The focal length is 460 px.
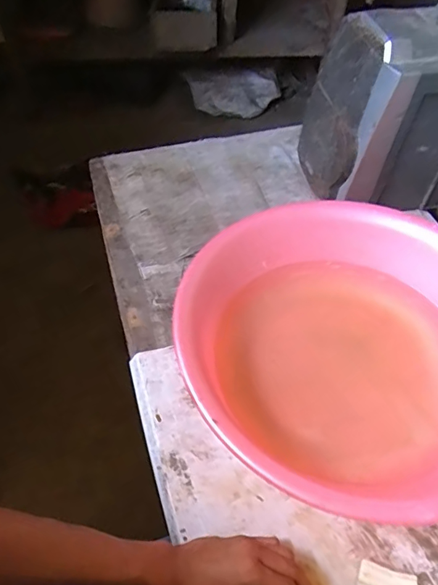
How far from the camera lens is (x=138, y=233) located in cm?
79.2

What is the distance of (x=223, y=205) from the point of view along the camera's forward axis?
85.1cm

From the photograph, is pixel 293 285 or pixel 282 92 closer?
pixel 293 285

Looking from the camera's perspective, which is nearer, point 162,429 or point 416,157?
point 162,429

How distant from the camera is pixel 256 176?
2.954 ft

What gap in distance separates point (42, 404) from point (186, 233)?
0.708m

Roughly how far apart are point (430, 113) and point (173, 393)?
0.536 m

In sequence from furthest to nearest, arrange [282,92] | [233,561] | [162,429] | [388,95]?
[282,92]
[388,95]
[162,429]
[233,561]

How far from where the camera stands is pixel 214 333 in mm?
591

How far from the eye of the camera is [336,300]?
0.682m

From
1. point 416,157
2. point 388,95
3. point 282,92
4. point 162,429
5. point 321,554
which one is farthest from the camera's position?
point 282,92

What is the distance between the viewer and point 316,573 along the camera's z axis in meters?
0.474

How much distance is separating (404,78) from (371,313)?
0.310 metres

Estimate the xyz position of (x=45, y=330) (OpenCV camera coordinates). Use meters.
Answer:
(-0.514, 0.117, 1.308)

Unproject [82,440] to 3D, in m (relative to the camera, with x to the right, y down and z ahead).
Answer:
(-0.363, 0.391, 1.152)

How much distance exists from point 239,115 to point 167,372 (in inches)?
68.64

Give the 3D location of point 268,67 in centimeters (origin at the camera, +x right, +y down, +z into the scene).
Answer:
(19.8, -96.2, 213.4)

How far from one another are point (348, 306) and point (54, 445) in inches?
33.89

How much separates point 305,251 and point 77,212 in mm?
1145

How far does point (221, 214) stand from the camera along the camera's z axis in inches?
33.07

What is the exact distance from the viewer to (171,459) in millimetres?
547

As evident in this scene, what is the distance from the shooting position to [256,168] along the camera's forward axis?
91.7cm

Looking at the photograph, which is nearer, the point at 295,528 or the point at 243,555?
the point at 243,555
